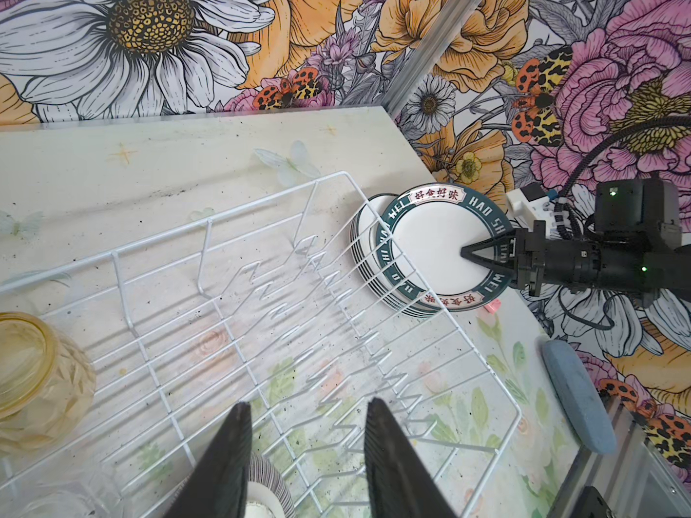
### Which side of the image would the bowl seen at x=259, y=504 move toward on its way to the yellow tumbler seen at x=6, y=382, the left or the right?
Left.

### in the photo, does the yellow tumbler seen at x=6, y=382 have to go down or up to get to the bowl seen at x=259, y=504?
Down.

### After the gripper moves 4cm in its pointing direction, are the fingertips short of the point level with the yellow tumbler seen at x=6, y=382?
Yes.

